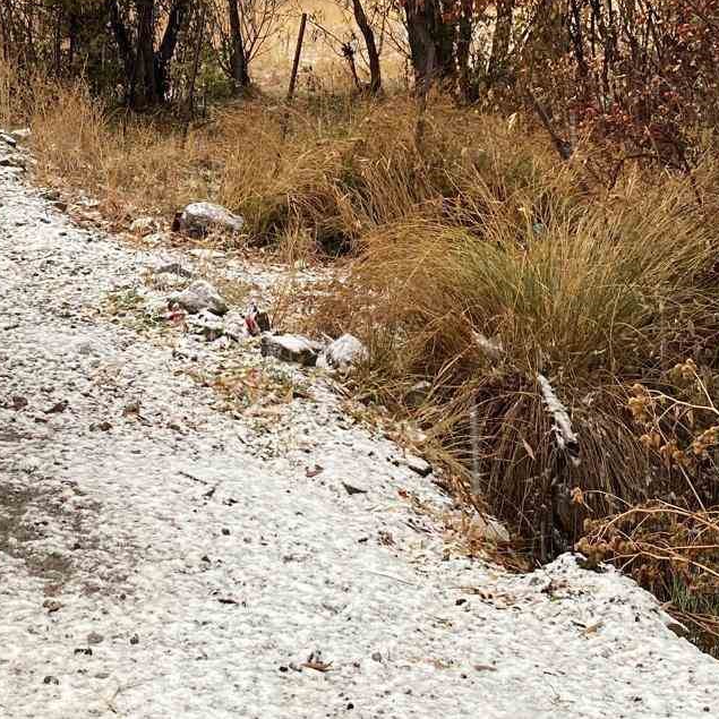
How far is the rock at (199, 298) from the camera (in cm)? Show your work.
Edge pixels: (170, 298), (226, 302)
Actual size ≈ 28.7 cm
Size in the image = √((226 - 170)² + (302 - 298)²) = 56 px
Focal length ≈ 1370 px
Distance = focal length · actual size / size in the image = 1370 · 28.7 / 56 = 702.1 cm
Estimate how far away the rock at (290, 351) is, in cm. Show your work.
Edge pixels: (260, 341), (319, 354)
Actual size ≈ 27.6 cm
Size in the image = √((319 - 260)² + (354 - 341)²) = 60 px
Distance = focal length · actual size / size in the image = 1370 · 27.6 / 60 = 630.2 cm
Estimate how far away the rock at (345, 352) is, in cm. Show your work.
Edge pixels: (318, 353), (369, 353)
Actual size ≈ 22.9 cm
Size in the image = 369 - 318 = 51 px
Distance = focal length · actual size / size in the image = 1370 · 22.9 / 51 = 615.2 cm
